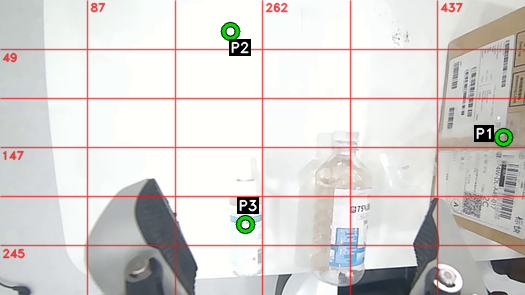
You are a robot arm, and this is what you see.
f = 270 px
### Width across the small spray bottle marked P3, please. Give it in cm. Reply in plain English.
Around 3.7 centimeters across.

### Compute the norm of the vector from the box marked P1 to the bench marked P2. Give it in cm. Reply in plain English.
Estimated: 31.4 centimeters.

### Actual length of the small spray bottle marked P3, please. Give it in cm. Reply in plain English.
It's 13.1 centimeters long.

